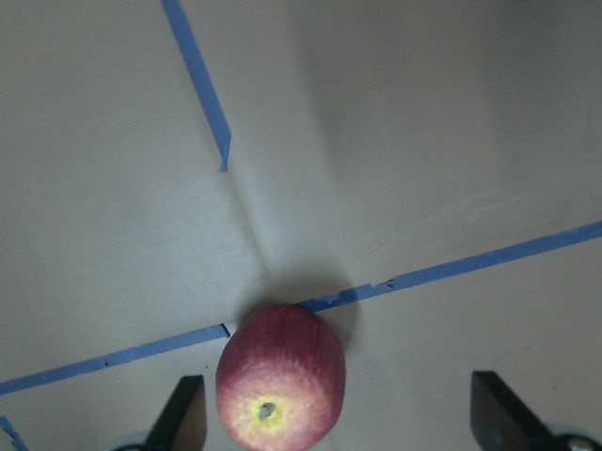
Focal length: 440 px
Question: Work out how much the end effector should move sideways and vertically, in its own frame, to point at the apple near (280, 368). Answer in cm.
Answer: The sideways and vertical offset from the gripper's axis to the apple near (280, 368) is 2.3 cm to the left and 2.2 cm down.

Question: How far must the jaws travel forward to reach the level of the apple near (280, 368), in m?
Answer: In the pointing direction, the distance still to close between the jaws and the apple near (280, 368) is 0.060 m.

